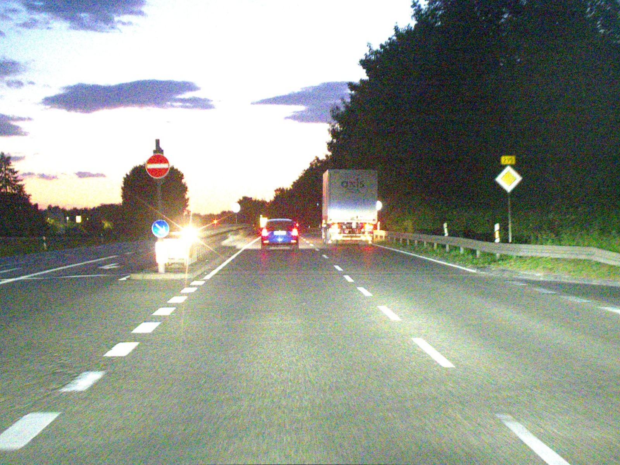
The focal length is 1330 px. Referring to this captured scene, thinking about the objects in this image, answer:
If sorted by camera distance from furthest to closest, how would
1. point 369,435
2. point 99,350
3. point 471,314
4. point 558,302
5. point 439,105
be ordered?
point 439,105, point 558,302, point 471,314, point 99,350, point 369,435

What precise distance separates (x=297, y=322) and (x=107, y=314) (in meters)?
3.87

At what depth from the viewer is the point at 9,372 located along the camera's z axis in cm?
1402

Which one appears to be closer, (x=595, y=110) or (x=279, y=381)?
(x=279, y=381)

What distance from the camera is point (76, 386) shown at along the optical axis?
1290 centimetres

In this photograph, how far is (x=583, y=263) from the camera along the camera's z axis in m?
32.1

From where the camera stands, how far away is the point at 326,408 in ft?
37.2

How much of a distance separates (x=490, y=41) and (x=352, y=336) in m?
40.7

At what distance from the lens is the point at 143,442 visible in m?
9.63

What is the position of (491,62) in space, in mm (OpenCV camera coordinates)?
(7644, -7110, 56104)

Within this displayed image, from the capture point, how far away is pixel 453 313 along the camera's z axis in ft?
74.2

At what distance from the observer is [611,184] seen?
38.0 metres

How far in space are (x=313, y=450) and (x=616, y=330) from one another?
430 inches

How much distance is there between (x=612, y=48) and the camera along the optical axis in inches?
1459

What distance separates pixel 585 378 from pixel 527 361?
1.77 metres

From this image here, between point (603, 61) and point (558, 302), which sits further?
point (603, 61)

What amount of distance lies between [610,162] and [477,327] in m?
19.9

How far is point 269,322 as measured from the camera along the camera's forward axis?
20559 mm

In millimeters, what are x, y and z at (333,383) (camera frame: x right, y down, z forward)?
(225, 1473, 13025)

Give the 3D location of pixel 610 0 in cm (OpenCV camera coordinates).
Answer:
(905, -694, 4014)

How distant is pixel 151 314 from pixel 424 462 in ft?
45.9

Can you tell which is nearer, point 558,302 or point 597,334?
point 597,334

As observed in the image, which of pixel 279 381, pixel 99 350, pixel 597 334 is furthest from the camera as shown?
pixel 597 334
